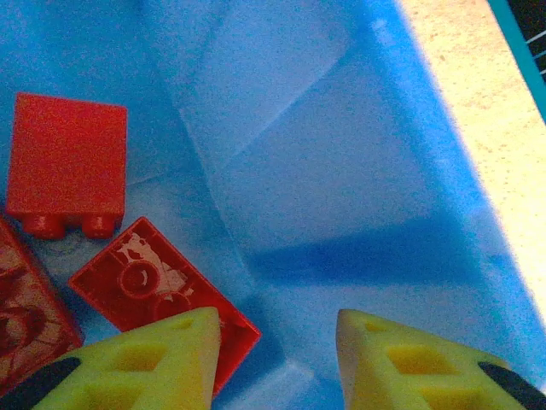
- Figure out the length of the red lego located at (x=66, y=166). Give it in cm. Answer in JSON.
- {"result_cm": 4.6}
